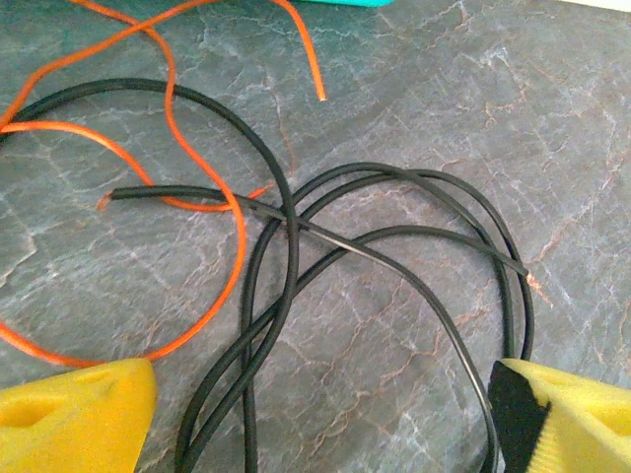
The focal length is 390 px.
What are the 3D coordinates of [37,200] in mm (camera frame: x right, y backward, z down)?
(-71, -100, -10)

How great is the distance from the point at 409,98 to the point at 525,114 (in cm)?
7.2

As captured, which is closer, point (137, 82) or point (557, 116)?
point (137, 82)

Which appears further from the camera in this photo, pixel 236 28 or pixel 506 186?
pixel 506 186

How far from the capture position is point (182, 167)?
11.8 cm

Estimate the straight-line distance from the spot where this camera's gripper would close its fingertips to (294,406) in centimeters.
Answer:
2.6

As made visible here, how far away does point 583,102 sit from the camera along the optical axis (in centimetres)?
21.8

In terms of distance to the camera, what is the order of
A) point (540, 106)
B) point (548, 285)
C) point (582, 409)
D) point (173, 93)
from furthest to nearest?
point (540, 106)
point (548, 285)
point (173, 93)
point (582, 409)

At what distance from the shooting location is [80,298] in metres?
0.099

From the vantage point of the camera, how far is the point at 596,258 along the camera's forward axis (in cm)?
18.9

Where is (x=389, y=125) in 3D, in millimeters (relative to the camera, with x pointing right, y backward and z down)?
(32, -155, -45)

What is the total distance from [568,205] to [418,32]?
0.365 ft

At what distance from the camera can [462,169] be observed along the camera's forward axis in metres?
0.166

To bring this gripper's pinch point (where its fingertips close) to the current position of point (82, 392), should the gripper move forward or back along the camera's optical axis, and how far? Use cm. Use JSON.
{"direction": "back", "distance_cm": 1.8}

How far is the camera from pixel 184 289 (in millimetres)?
109

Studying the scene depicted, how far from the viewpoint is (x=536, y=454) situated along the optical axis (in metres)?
0.075

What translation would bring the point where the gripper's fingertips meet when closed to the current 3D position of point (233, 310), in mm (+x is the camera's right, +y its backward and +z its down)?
(-24, -20, -13)

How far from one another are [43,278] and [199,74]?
77mm

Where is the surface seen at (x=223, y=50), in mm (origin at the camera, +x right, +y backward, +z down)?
(-30, -133, -64)

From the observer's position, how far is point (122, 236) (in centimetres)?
10.6

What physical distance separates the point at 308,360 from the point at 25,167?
9.5cm

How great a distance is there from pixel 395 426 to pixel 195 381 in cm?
6.6

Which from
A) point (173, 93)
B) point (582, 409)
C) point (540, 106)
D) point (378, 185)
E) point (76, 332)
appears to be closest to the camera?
point (582, 409)

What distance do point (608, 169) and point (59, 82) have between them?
0.258 metres

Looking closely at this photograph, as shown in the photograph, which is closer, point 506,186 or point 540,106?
point 506,186

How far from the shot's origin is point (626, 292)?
19.2 centimetres

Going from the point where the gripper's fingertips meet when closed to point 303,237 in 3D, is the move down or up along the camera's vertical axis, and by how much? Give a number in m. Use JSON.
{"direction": "up", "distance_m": 0.035}
